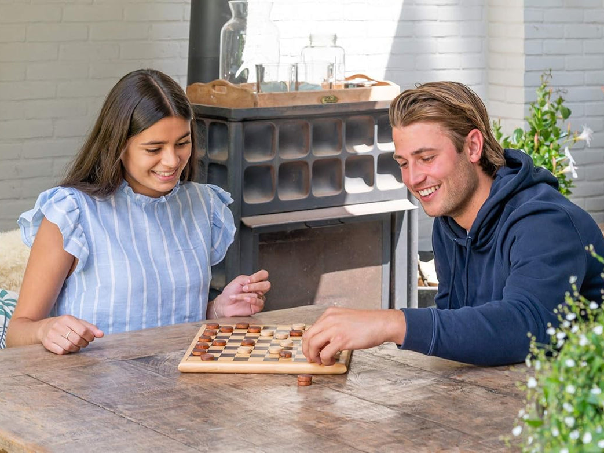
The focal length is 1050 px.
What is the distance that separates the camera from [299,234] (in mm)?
3942

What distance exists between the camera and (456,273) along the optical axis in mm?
2461

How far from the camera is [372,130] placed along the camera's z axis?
403 centimetres

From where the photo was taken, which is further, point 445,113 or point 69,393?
point 445,113

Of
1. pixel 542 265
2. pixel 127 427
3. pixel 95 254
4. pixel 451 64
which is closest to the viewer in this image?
pixel 127 427

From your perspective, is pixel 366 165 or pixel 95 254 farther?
pixel 366 165

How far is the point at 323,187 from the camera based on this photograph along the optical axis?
401 centimetres

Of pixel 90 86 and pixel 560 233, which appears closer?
pixel 560 233

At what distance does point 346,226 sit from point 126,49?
1.15 metres

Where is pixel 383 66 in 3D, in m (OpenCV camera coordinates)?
(0.39, -0.77, 5.06)

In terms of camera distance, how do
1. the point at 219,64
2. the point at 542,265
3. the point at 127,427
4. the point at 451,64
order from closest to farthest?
the point at 127,427, the point at 542,265, the point at 219,64, the point at 451,64

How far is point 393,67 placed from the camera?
16.7ft

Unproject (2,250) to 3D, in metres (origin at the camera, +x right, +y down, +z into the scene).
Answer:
(-0.88, 0.07, 3.11)

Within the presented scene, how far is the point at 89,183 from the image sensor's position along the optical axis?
2641 mm

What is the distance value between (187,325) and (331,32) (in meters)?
2.69

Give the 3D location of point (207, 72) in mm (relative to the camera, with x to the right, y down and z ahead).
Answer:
(-357, -583, 3979)

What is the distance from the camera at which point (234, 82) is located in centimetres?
393

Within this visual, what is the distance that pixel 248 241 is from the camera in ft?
12.2

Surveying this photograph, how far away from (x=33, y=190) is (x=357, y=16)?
1.78m

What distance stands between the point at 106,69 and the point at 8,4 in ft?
1.46

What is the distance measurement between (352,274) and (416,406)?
2.32 meters

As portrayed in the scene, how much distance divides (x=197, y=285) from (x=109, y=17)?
1841 mm

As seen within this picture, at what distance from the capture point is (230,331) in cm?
233
